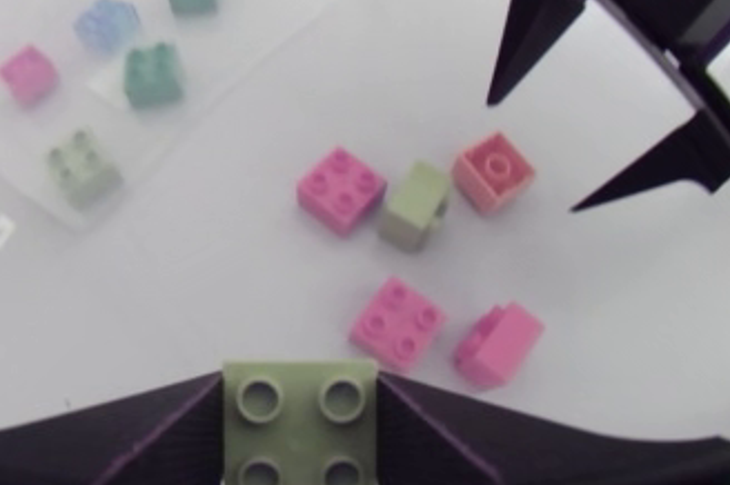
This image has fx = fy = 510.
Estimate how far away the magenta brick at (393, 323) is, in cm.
22.3
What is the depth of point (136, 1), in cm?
32.1
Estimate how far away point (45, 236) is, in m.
0.25
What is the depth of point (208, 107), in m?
0.28
